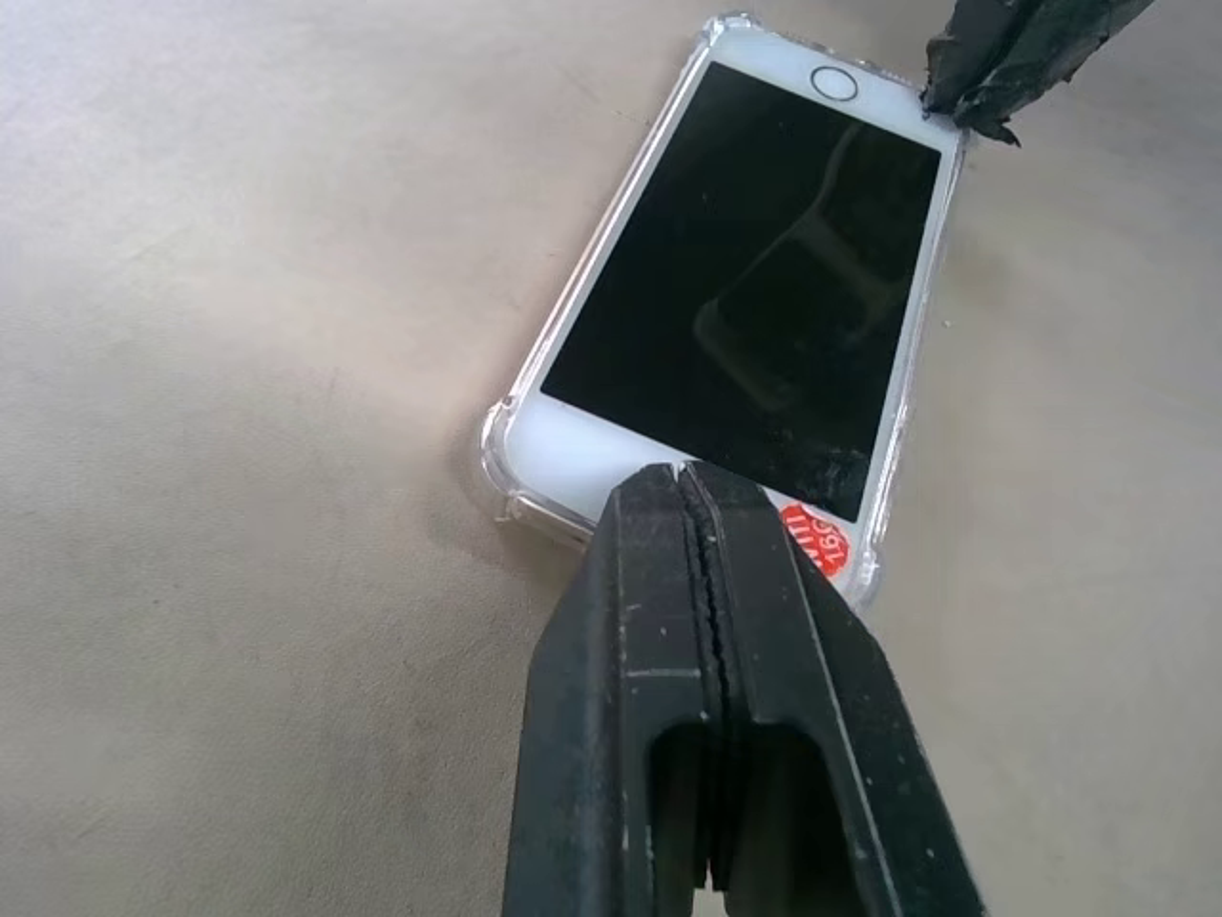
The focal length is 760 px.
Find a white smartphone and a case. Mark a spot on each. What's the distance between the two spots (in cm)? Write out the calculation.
White smartphone: pixel (732, 329), depth ~ 11.6 cm
Case: pixel (510, 497), depth ~ 10.2 cm
Difference in the image plane ~ 4.1 cm
Depth difference = 11.6 - 10.2 = 1.4 cm
Total distance = sqrt(difference in the image plane**2 + depth difference**2) = sqrt(4.1**2 + 1.4**2) = 4.3 cm
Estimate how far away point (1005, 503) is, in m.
0.118
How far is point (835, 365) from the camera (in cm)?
11.6
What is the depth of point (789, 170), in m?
0.133
